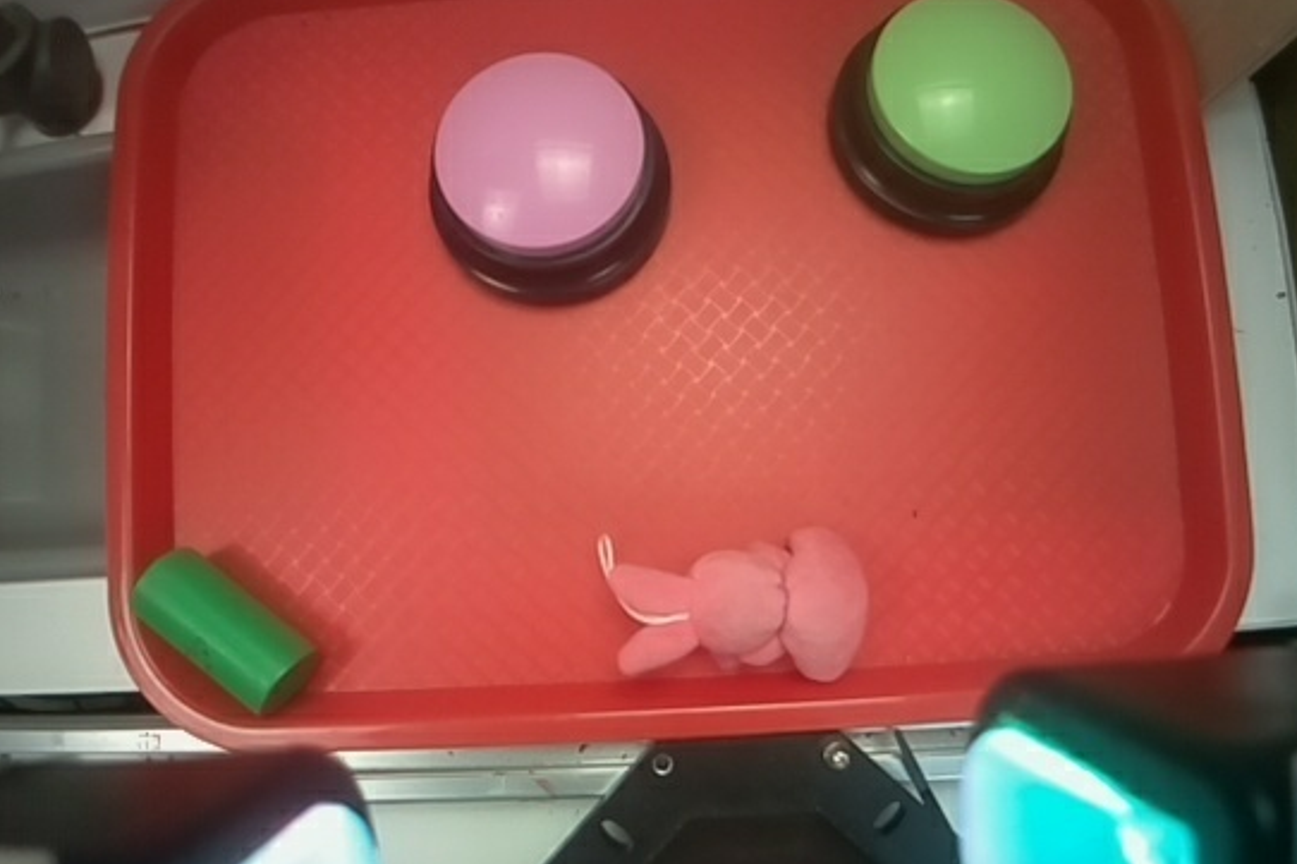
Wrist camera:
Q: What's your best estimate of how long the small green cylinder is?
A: 2.6 in
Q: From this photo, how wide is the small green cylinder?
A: 1.2 in
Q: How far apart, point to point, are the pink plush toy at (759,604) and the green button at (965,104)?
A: 7.0 in
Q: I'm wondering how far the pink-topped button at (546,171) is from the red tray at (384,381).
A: 3.8 in
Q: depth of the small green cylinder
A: 10.1 in
